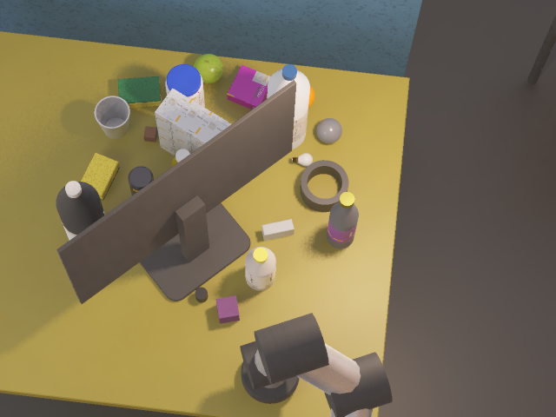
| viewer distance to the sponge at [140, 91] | 2.99 m. |
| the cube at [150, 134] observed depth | 2.96 m. |
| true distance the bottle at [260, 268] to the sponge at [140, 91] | 0.52 m. |
